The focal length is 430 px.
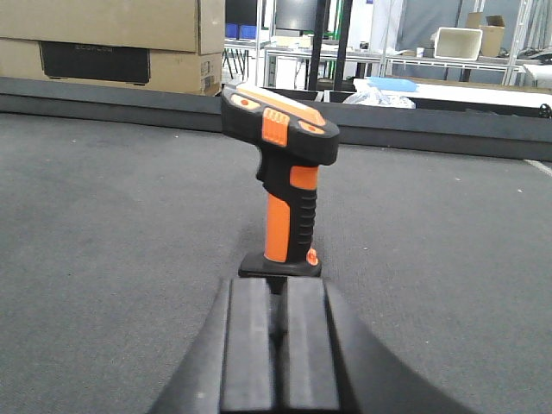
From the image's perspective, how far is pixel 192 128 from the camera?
97.2 cm

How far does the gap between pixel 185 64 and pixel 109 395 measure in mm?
803

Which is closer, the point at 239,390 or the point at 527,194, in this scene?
the point at 239,390

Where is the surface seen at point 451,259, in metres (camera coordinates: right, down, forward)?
(0.200, 0.073, 0.490)

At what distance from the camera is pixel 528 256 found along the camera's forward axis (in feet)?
1.66

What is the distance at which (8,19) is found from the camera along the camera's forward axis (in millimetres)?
940

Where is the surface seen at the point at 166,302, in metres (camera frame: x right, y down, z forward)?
(-0.100, 0.097, 0.390)

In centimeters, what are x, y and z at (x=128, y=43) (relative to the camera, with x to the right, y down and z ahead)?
(-32.6, -33.6, 94.6)

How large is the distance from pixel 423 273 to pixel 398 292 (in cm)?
5.4

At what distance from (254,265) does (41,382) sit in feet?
0.62

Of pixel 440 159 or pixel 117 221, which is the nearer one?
pixel 117 221

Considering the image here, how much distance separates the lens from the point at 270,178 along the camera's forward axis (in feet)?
1.24

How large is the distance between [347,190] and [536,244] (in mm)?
263

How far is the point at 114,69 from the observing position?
97.9 centimetres

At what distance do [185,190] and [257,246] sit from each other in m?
0.20

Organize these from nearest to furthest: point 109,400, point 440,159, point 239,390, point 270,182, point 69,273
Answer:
point 239,390
point 109,400
point 270,182
point 69,273
point 440,159

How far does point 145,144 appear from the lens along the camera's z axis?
0.84m

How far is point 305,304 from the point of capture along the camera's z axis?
0.10 meters

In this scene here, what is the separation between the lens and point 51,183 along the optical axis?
2.068 feet

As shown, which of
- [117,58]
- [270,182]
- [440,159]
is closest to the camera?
[270,182]

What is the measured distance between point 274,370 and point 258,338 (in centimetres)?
2.6

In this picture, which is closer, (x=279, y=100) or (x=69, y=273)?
(x=279, y=100)

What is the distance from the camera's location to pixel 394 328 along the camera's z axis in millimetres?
372
